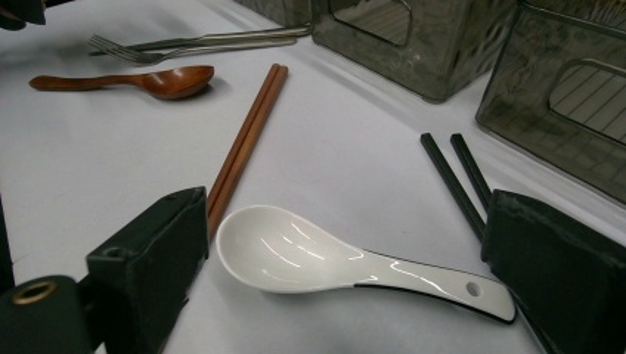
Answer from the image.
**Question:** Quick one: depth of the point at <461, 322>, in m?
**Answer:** 0.138

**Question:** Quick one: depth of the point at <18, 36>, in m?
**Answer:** 0.380

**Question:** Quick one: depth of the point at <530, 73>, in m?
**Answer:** 0.166

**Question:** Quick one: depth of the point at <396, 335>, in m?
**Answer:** 0.137

